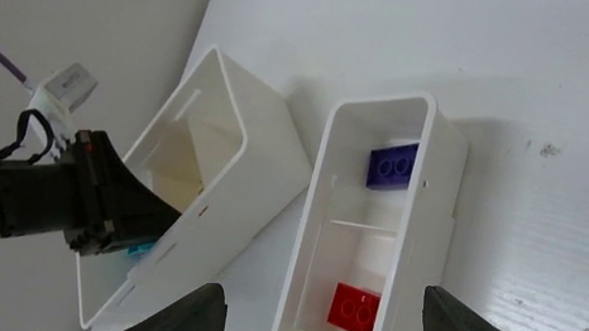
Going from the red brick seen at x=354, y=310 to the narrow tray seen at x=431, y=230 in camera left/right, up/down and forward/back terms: 0.049 meters to the right, 0.058 meters up and 0.037 meters back.
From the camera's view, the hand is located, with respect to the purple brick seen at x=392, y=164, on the left.
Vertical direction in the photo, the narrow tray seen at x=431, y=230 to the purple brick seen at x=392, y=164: up.
